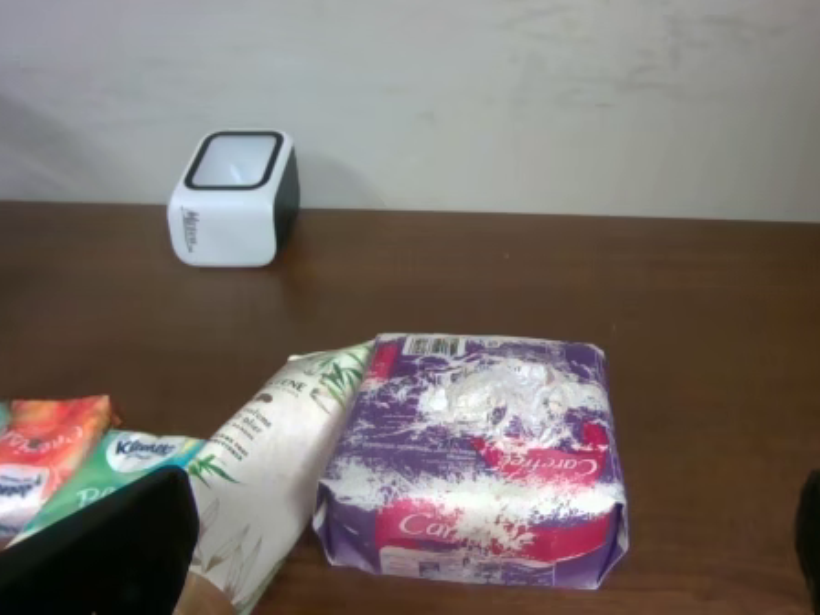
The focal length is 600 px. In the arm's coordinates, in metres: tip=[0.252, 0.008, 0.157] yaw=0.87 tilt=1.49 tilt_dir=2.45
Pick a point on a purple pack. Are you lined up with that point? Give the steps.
Purple pack: pixel (469, 489)
Going straight down, the gripper lands: below the picture
Error right in the picture ~ -0.008 m
Error up in the picture ~ 0.104 m
Picture right, in the arm's axes = (cos(yaw), sin(yaw)) = (cos(0.87), sin(0.87)) = (0.645, 0.764)
Picture up, in the arm's axes = (-sin(yaw), cos(yaw)) = (-0.764, 0.645)
Move = error right * picture right + error up * picture up = -0.008 * (0.645, 0.764) + 0.104 * (-0.764, 0.645) = (-0.085, 0.061) m
Goal = tip + move = (0.252, 0.008) + (-0.085, 0.061) = (0.167, 0.069) m
Distance to move = sqrt((-0.085)**2 + 0.061**2) = 0.105 m
Lined up (within 0.02 m)? 0.105 >= 0.02, so no
